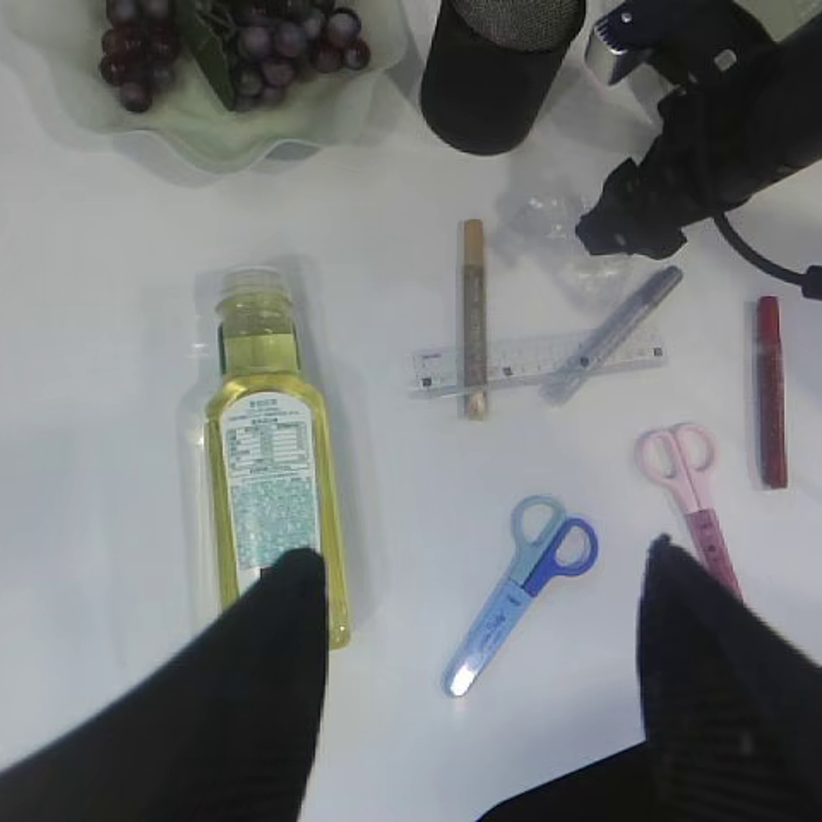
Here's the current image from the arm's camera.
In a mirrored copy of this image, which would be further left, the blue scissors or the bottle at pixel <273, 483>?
The blue scissors.
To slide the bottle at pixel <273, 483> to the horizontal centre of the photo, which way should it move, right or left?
Right.
